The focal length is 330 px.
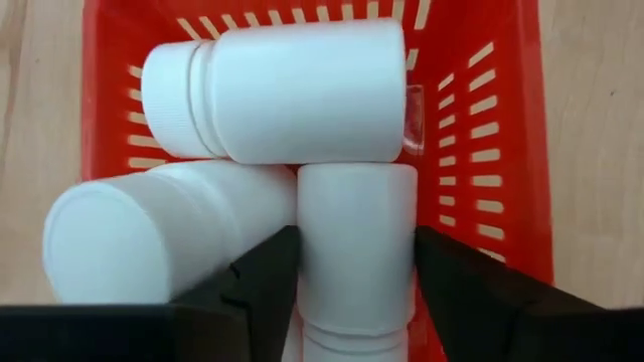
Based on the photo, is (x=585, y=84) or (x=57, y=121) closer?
(x=585, y=84)

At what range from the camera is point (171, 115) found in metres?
0.088

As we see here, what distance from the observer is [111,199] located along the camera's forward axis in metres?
0.064

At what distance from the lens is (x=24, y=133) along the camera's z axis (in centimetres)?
13.6

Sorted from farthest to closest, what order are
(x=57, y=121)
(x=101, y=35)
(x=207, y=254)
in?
(x=57, y=121)
(x=101, y=35)
(x=207, y=254)

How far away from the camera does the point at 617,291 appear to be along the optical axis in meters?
0.114

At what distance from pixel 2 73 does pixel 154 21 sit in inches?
3.16

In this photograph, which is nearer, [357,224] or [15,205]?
[357,224]

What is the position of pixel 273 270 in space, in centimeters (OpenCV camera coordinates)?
(-1.1, 2.0, 7.4)

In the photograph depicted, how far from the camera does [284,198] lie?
0.101m

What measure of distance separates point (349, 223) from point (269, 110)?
37 mm

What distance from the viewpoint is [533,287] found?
6.4 cm

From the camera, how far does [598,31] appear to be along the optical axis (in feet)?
0.356

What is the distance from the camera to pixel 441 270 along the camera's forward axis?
8.5cm

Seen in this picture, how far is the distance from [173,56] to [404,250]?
0.085 meters

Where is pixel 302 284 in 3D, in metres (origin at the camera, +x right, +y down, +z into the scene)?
(-0.006, 0.031, 0.098)

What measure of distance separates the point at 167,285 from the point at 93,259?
0.017 meters
